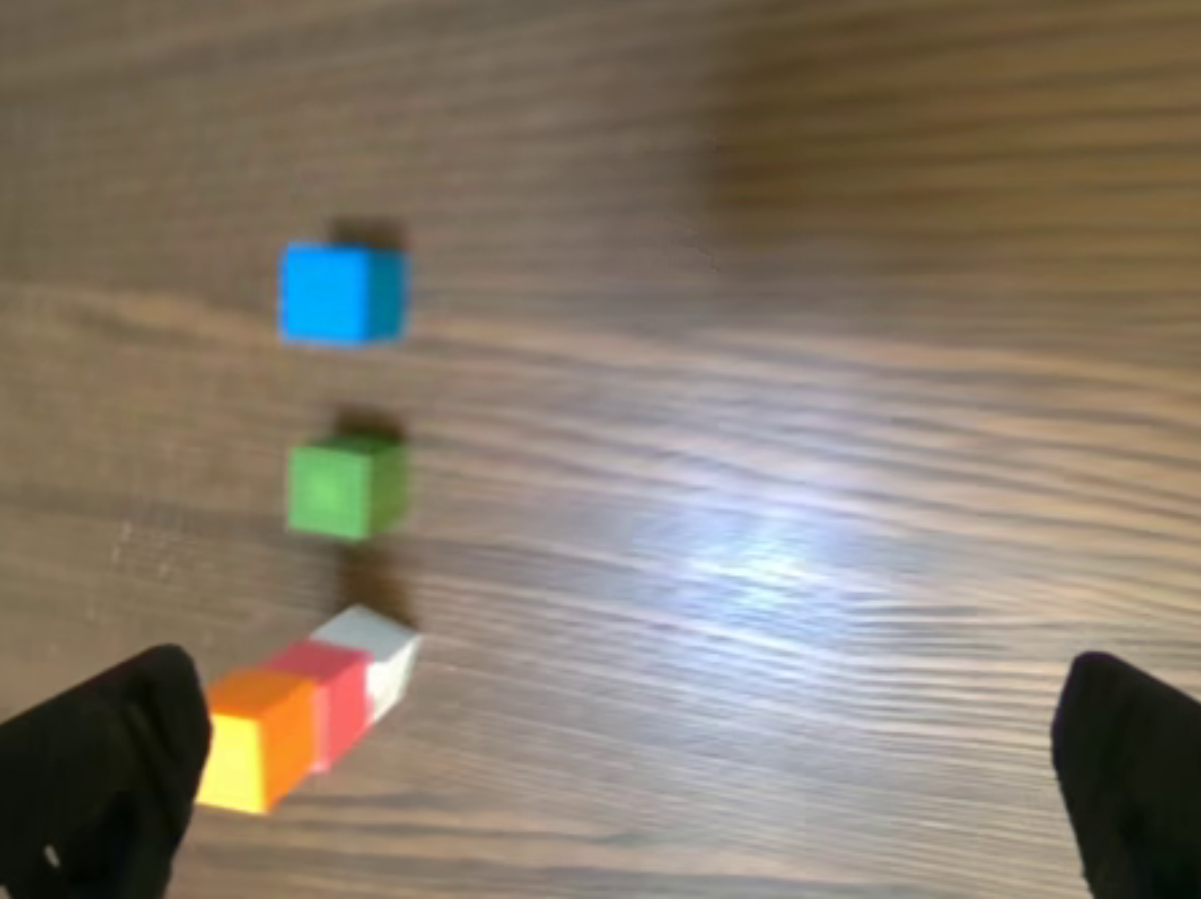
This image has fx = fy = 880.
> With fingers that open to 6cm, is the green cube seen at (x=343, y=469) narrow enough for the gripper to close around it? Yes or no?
Yes
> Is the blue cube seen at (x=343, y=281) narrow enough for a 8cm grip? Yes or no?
Yes
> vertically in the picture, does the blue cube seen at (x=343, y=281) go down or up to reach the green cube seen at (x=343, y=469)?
Down
